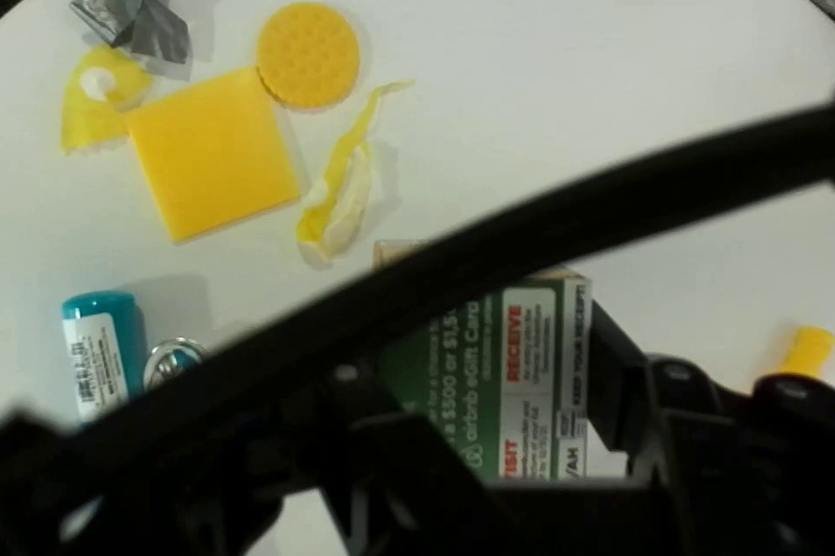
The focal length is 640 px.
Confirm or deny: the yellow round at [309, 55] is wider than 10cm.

No.

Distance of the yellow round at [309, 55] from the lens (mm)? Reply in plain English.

The yellow round at [309, 55] sits 296mm from the camera.

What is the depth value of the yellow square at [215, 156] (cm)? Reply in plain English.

The yellow square at [215, 156] lies at roughly 29.6cm from the camera.

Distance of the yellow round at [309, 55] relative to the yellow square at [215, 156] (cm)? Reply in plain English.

The 3D distance between the yellow square at [215, 156] and the yellow round at [309, 55] comes to 6.3cm.

